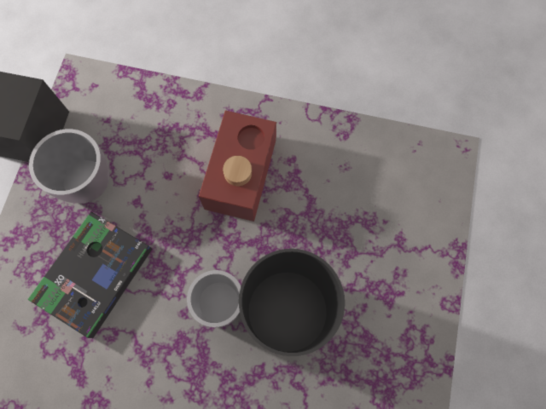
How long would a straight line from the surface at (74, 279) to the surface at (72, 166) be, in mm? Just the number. 87
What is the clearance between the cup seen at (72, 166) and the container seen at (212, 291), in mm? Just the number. 95
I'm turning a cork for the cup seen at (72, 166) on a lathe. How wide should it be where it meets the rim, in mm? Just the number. 42
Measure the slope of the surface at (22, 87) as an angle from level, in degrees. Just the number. 0
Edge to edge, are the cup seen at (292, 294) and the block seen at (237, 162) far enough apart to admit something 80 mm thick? No
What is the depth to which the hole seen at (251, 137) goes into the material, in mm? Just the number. 5
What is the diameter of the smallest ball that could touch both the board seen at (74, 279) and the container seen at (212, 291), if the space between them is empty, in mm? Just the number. 44
